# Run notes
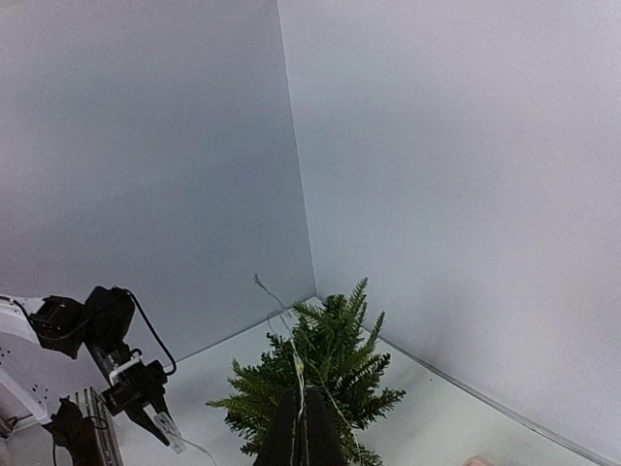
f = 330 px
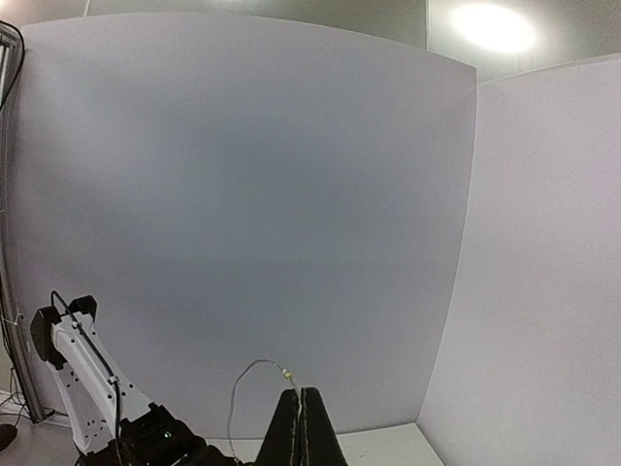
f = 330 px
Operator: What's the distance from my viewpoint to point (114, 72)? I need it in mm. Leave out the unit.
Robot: 524
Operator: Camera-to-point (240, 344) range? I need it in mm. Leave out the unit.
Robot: 680
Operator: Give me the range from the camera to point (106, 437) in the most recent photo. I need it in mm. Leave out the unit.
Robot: 449
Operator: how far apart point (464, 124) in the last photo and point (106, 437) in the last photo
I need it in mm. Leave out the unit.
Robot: 982
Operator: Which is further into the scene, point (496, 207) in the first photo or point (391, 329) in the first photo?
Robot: point (391, 329) in the first photo
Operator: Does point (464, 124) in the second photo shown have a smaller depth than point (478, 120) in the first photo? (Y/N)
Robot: N
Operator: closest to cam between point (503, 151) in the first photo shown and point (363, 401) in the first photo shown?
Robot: point (363, 401) in the first photo shown
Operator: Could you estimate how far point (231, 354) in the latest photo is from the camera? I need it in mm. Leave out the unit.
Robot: 681
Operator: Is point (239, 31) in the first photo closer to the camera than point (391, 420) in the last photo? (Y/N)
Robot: Y
